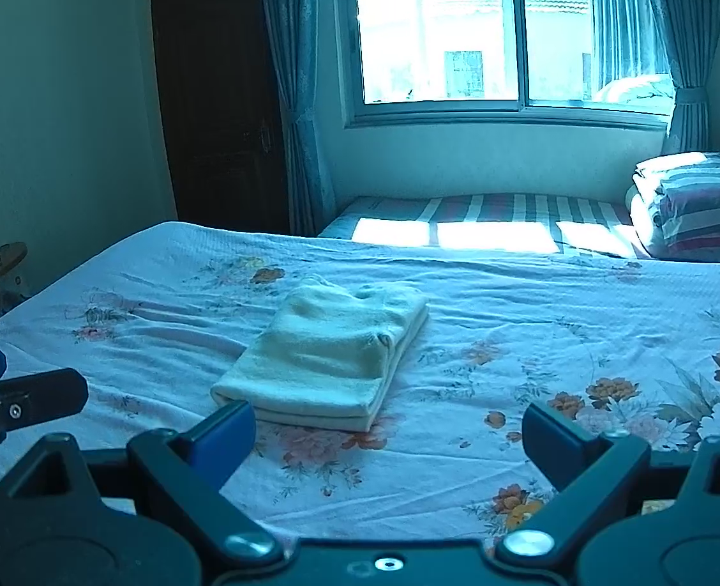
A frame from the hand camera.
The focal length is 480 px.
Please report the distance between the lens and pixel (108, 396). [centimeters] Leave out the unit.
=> 54.1
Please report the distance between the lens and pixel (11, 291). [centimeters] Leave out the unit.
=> 171.5
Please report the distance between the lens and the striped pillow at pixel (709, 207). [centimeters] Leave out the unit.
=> 126.1
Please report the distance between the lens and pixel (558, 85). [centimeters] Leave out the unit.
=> 197.4
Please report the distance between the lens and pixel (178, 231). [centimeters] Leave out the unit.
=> 105.4
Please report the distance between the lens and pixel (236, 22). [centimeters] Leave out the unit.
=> 222.0
